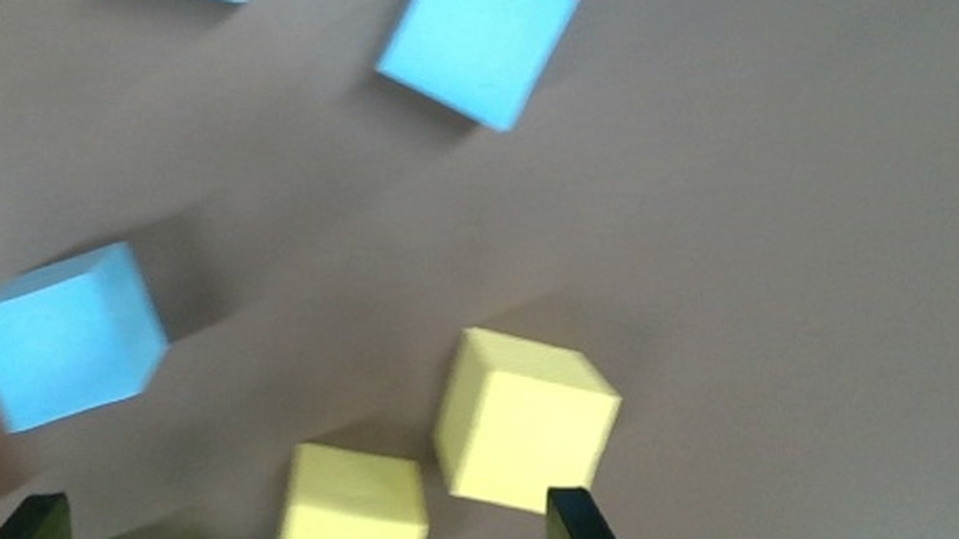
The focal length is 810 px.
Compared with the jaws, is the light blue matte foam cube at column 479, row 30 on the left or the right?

right

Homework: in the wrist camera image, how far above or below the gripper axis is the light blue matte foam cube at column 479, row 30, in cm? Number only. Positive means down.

-11

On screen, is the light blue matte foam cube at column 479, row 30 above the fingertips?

yes

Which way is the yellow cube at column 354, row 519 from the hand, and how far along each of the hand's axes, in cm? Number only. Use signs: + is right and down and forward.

(1, 11, 20)

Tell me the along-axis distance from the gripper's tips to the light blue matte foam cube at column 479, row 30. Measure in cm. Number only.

18

